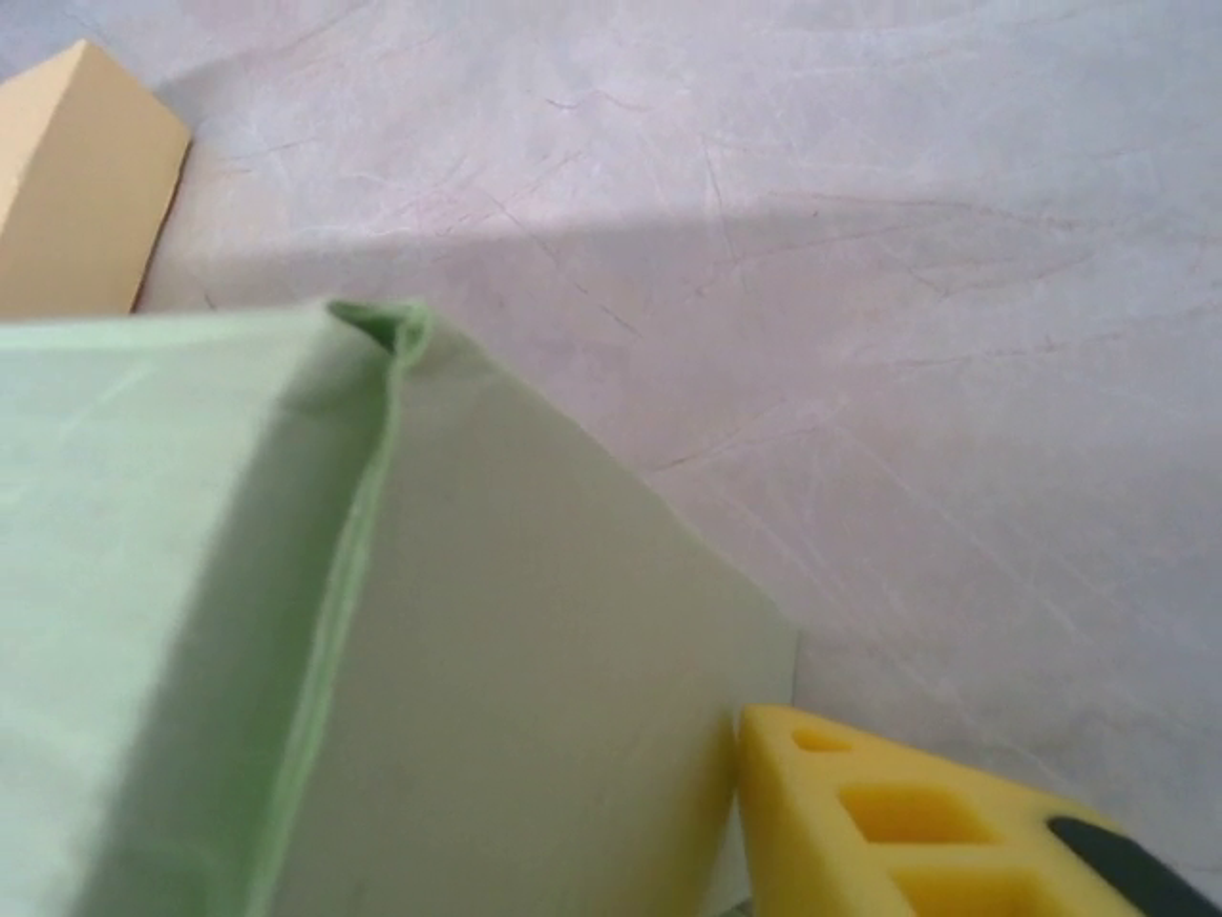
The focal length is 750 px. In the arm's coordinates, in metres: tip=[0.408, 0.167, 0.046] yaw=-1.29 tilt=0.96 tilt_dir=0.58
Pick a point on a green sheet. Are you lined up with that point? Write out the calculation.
Green sheet: pixel (358, 644)
Going straight down, the gripper lands at: (614, 744)
Offset right in the picture ~ 0.002 m
Offset up in the picture ~ 0.003 m
Picture right, in the arm's axes = (cos(yaw), sin(yaw)) = (cos(-1.29), sin(-1.29)) = (0.277, -0.961)
Picture up, in the arm's axes = (-sin(yaw), cos(yaw)) = (0.961, 0.277)
Move = offset right * picture right + offset up * picture up = 0.002 * (0.277, -0.961) + 0.003 * (0.961, 0.277) = (0.003, -0.001) m
Target = tip + move = (0.408, 0.167) + (0.003, -0.001) = (0.411, 0.166) m
Distance to move = sqrt(0.003**2 + (-0.001)**2) = 0.003 m
Lined up (within 0.02 m)? 0.003 < 0.02, so yes
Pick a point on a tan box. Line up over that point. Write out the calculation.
Tan box: pixel (90, 144)
Going straight down, the gripper lands at: (614, 744)
Offset right in the picture ~ -0.175 m
Offset up in the picture ~ 0.183 m
Picture right, in the arm's axes = (cos(yaw), sin(yaw)) = (cos(-1.29), sin(-1.29)) = (0.277, -0.961)
Picture up, in the arm's axes = (-sin(yaw), cos(yaw)) = (0.961, 0.277)
Move = offset right * picture right + offset up * picture up = -0.175 * (0.277, -0.961) + 0.183 * (0.961, 0.277) = (0.127, 0.219) m
Target = tip + move = (0.408, 0.167) + (0.127, 0.219) = (0.535, 0.386) m
Distance to move = sqrt(0.127**2 + 0.219**2) = 0.253 m
Lined up before moving (within 0.02 m)? 0.253 >= 0.02, so no
